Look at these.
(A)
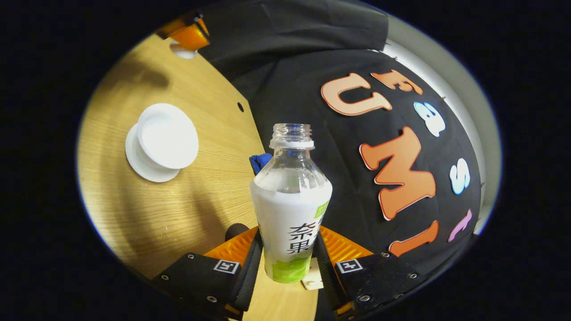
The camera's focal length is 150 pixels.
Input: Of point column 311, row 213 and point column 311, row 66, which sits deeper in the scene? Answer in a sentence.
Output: Of point column 311, row 213 and point column 311, row 66, the one farther from the camera is point column 311, row 66.
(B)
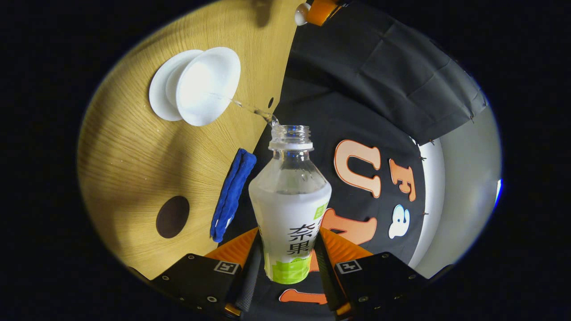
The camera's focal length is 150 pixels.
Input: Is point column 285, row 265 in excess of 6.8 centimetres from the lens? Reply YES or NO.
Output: YES
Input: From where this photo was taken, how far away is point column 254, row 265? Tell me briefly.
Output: The camera depth at point column 254, row 265 is 7.8 centimetres.
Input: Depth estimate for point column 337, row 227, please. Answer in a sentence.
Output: Looking through the camera, point column 337, row 227 is about 57.3 centimetres away.
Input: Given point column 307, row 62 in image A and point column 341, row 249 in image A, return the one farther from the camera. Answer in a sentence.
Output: Between point column 307, row 62 in image A and point column 341, row 249 in image A, the more distant from the lens is point column 307, row 62 in image A.
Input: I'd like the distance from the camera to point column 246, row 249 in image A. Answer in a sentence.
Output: The camera depth at point column 246, row 249 in image A is 9.1 centimetres.
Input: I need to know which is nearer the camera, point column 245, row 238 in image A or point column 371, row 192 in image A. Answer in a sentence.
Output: Between point column 245, row 238 in image A and point column 371, row 192 in image A, the one that comes first in depth is point column 245, row 238 in image A.
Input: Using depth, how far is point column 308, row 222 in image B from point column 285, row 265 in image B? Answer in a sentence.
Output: The direct distance between point column 308, row 222 in image B and point column 285, row 265 in image B works out to 7.0 centimetres.
